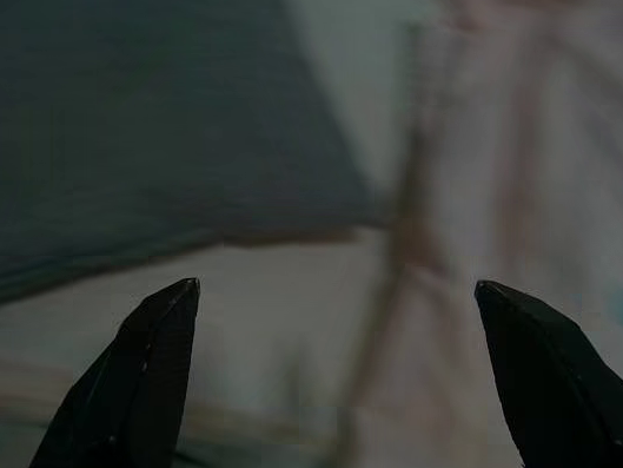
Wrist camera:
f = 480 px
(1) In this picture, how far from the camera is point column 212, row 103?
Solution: About 29.2 centimeters.
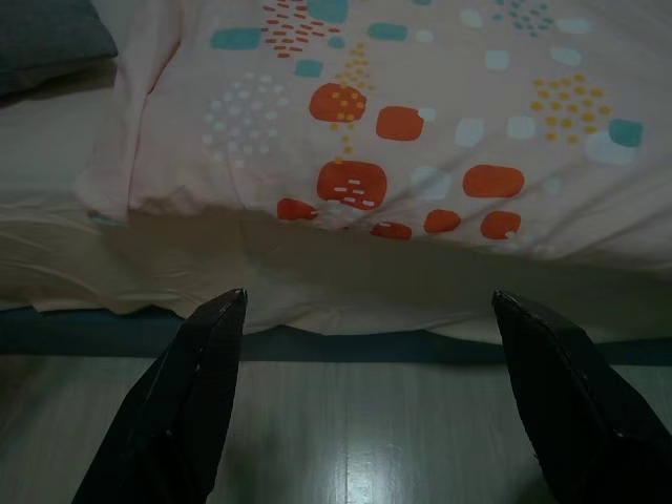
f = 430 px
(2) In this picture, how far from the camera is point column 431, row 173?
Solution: About 29.7 centimeters.
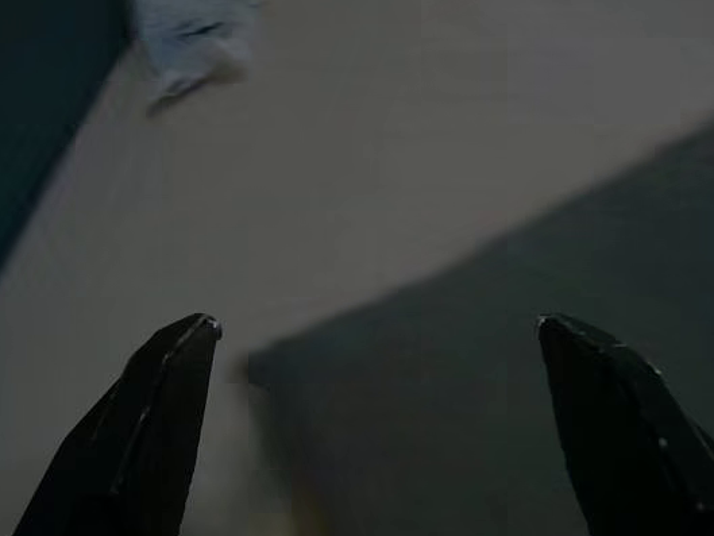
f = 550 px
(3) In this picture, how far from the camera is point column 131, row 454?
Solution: About 6.9 centimeters.
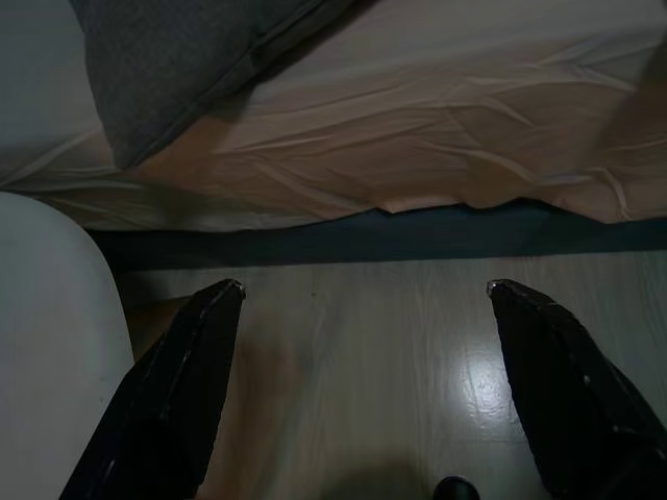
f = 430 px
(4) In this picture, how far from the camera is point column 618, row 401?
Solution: About 6.8 centimeters.
